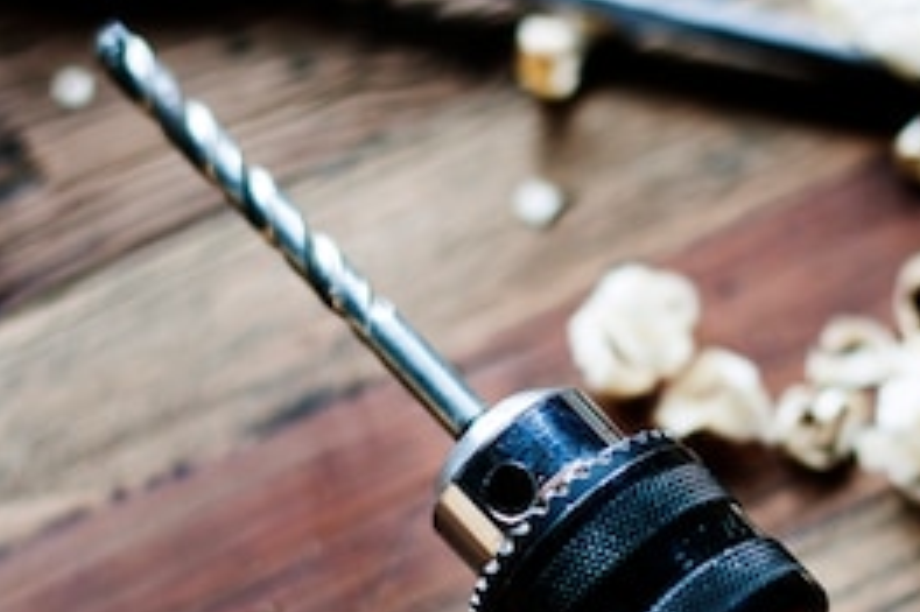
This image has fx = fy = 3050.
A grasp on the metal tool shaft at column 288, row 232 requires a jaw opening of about 0.006 m.
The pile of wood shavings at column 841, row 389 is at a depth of 0.513 m.
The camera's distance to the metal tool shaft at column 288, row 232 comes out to 0.465 m.
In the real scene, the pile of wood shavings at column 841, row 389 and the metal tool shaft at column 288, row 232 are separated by 0.103 m, point to point.
